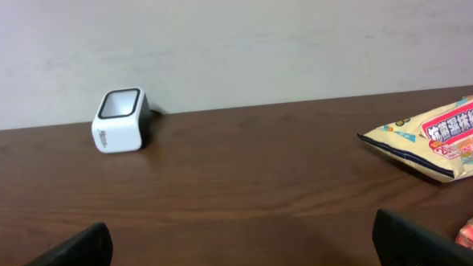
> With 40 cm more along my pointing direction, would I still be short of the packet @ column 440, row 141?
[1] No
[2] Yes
1
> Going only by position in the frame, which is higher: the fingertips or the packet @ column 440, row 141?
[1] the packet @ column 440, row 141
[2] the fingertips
1
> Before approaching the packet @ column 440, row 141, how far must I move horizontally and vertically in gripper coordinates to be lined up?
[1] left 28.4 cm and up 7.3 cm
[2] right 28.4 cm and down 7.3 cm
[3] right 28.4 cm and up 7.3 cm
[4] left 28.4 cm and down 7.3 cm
2
